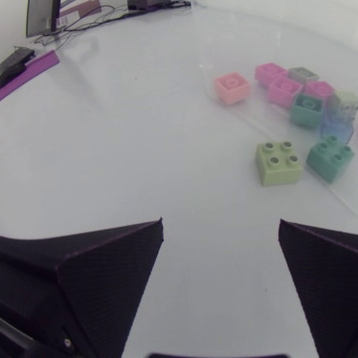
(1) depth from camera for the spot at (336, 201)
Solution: Around 0.152m.
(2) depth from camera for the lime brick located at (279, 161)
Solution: Around 0.157m.
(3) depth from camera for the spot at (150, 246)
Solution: Around 0.097m.
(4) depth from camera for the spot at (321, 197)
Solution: Around 0.157m.
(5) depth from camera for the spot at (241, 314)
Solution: Around 0.119m.
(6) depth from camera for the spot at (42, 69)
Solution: Around 0.478m.
